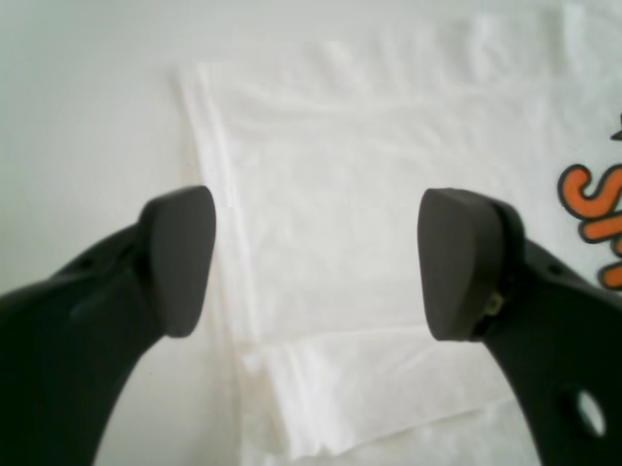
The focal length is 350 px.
Which is the far one, the spot at (139, 441) or the spot at (48, 59)?
[A] the spot at (139, 441)
[B] the spot at (48, 59)
B
What's the z-distance of the spot at (596, 236) from the camera?
[A] 4 inches
[B] 17 inches
[C] 9 inches
C
how far apart the spot at (496, 133) and the spot at (48, 59)
[A] 25 inches
[B] 101 inches
[C] 12 inches
[D] 50 inches
C
Tell me the distance between the camera and the spot at (496, 133).
[A] 3 inches
[B] 5 inches
[C] 9 inches
C
Distance of the spot at (196, 76) relative to the spot at (139, 441)?
[A] 9 inches
[B] 4 inches
[C] 2 inches
[D] 20 inches
A
